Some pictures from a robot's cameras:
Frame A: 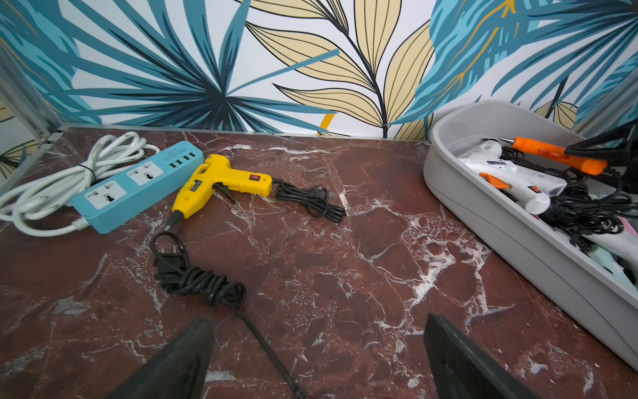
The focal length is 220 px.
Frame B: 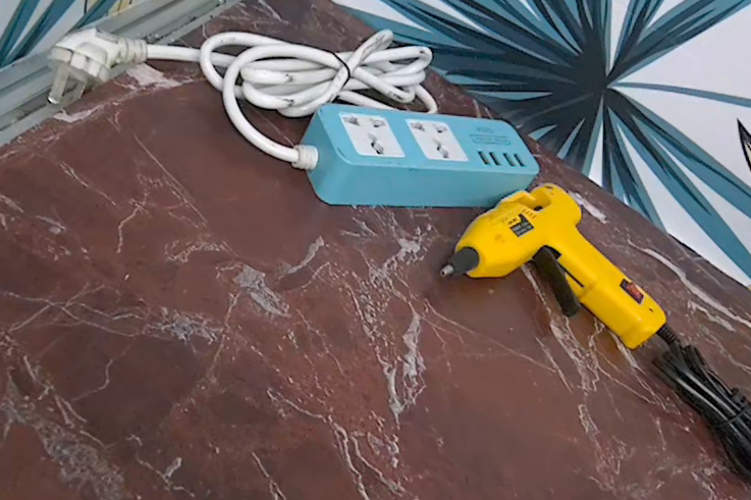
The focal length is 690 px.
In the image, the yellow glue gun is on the right.
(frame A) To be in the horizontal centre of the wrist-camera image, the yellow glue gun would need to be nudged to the right.
